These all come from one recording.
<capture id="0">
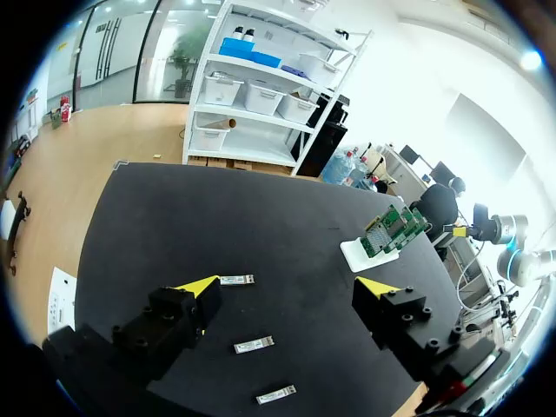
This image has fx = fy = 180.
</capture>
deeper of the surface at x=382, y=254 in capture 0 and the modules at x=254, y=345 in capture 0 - The surface at x=382, y=254 in capture 0
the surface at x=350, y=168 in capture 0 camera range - 2009 mm
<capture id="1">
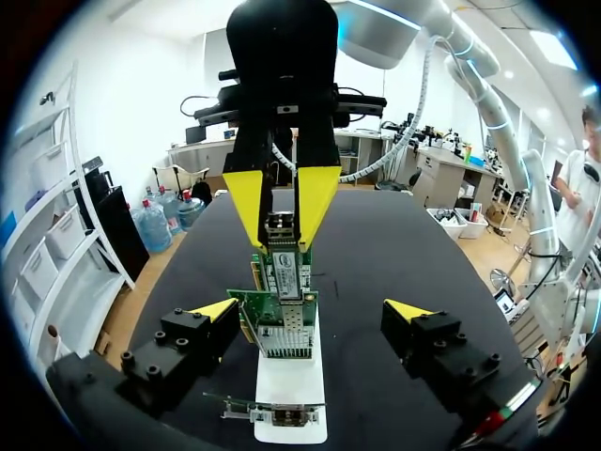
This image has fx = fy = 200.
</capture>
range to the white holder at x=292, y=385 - 178 mm
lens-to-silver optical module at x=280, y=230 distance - 108 mm
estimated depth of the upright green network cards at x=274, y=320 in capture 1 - 149 mm
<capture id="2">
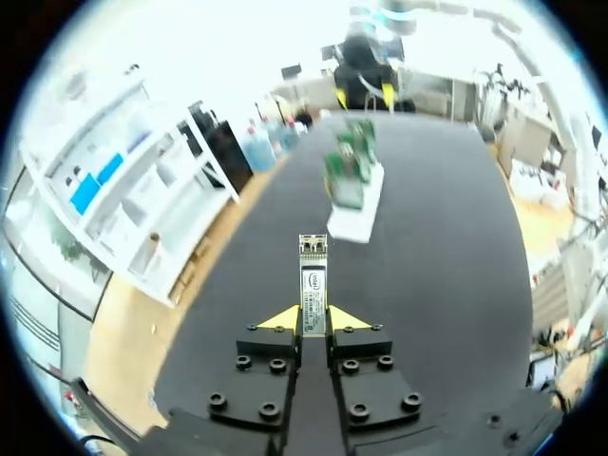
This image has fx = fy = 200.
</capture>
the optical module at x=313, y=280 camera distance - 105 mm
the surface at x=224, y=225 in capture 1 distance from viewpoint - 469 mm
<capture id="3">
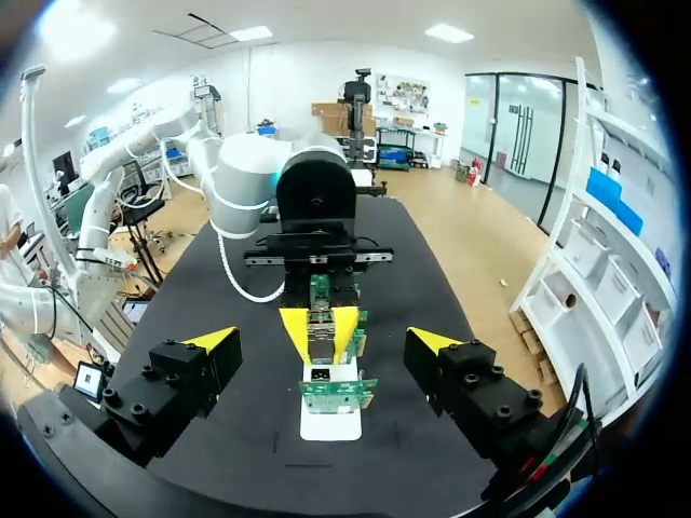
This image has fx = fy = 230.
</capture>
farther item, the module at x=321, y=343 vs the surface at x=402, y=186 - The surface at x=402, y=186
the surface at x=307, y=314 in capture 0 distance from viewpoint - 266 mm
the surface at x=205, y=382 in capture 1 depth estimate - 168 mm
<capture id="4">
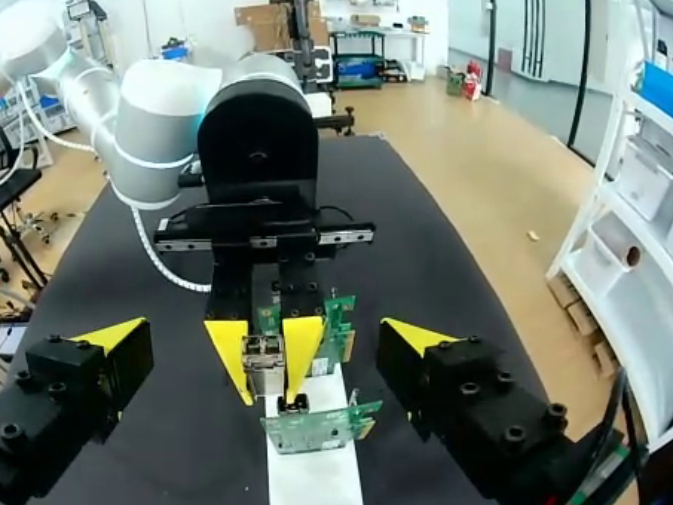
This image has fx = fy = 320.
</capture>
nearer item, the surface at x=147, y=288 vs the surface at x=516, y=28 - The surface at x=147, y=288
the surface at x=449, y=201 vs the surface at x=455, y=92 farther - The surface at x=455, y=92
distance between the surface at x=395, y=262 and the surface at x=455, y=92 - 3792 mm
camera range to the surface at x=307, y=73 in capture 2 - 2194 mm
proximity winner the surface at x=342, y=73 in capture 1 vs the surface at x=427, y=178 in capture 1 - The surface at x=427, y=178 in capture 1
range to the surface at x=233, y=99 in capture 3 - 2950 mm
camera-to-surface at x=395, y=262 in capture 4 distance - 430 mm
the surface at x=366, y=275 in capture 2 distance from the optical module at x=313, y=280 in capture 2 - 237 mm
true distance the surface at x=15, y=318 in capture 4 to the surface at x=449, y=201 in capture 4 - 2227 mm
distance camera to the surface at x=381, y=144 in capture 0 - 2672 mm
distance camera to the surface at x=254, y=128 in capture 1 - 128 mm
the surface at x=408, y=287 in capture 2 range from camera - 287 mm
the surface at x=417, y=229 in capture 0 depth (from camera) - 395 mm
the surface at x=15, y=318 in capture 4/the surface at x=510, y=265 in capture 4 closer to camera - The surface at x=15, y=318 in capture 4
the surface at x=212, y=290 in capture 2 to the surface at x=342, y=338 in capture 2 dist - 372 mm
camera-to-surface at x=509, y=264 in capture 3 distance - 1602 mm
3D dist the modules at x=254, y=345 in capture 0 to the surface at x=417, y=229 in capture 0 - 457 mm
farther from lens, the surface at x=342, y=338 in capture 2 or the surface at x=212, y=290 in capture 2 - The surface at x=212, y=290 in capture 2
